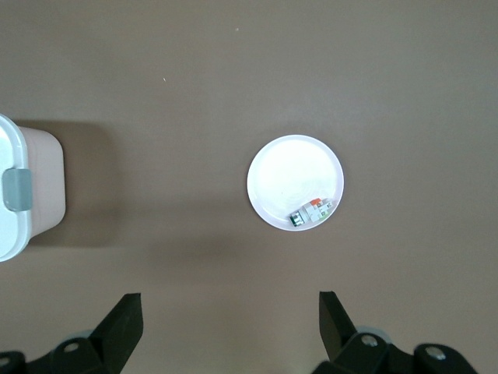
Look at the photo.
**Question:** I need the width of the plate near (296, 171). Round it.
**Answer:** Roughly 18 centimetres.

**Question:** camera to the plate near (296, 171) distance pls
Round it.
**Answer:** It's roughly 59 centimetres from the lens.

